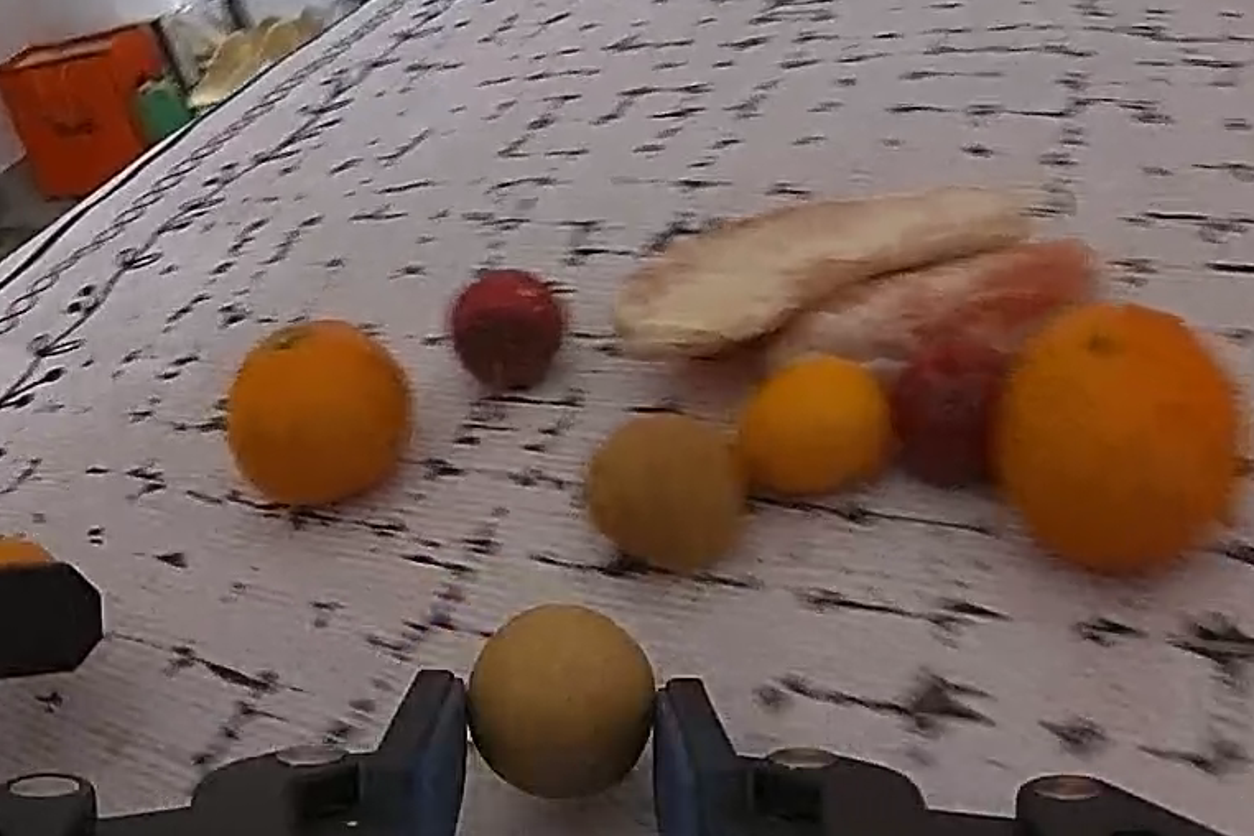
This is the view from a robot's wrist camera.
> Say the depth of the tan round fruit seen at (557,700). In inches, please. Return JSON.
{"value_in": 5}
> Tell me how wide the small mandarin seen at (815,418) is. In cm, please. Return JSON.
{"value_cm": 3}
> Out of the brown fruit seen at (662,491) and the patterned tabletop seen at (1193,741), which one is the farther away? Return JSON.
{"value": "brown fruit"}
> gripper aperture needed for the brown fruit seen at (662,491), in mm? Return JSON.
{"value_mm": 27}
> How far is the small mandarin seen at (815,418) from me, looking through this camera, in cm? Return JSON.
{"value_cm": 21}
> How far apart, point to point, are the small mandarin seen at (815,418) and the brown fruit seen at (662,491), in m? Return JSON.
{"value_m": 0.03}
